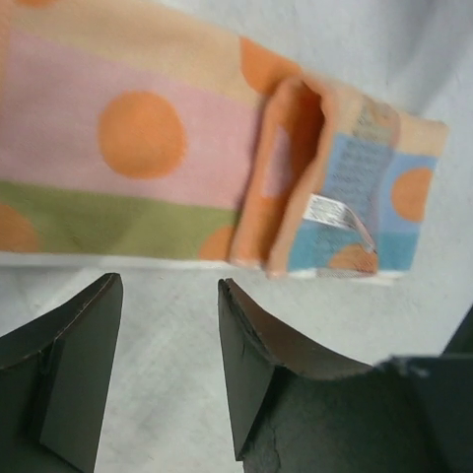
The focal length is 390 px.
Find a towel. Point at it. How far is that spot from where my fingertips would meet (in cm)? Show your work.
Where the fingertips would meet: pixel (168, 285), depth ≈ 14.9 cm
Towel: pixel (127, 132), depth ≈ 18.8 cm
Forward = object depth - fingertip depth = 18.8 - 14.9 = 3.9 cm
Right of the fingertips ≈ -2.1 cm
Down from the fingertips ≈ -7.0 cm
Straight-line distance = √(forward² + right² + down²) = √(3.9² + (-2.1)² + (-7.0)²) = 8.3 cm
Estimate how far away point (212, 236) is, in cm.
22.3
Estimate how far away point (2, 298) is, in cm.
17.8
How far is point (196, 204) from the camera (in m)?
0.215
